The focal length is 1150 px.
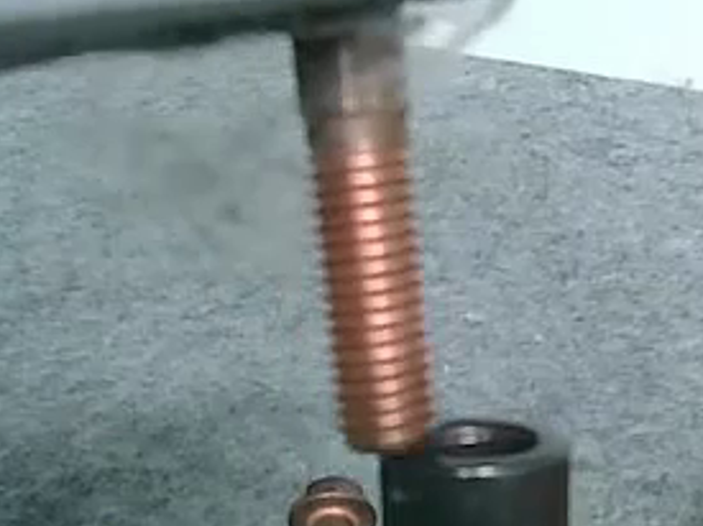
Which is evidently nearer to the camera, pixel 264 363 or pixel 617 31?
pixel 264 363

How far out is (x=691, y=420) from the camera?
0.296 meters

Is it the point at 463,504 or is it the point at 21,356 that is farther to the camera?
the point at 21,356

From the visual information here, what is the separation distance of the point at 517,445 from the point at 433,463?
0.011m

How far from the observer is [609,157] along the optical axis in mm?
425

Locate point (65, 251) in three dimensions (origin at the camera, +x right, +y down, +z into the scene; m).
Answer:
(-0.092, -0.003, 0.402)

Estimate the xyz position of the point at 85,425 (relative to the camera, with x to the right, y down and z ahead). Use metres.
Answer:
(-0.070, 0.044, 0.322)

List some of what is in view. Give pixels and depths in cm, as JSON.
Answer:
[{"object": "loose bolt", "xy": [331, 511], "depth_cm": 27.0}]

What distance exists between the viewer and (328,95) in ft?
0.329

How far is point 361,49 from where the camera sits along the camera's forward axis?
0.325 feet

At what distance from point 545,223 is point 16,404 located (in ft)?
0.570

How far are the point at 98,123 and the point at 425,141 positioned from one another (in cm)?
13.1

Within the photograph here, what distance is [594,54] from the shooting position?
19.54 inches

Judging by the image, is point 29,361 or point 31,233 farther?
point 31,233

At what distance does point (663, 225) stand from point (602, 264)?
0.031 metres

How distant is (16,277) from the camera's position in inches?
15.34

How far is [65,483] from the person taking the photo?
0.304 m

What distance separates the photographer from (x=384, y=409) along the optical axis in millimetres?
101
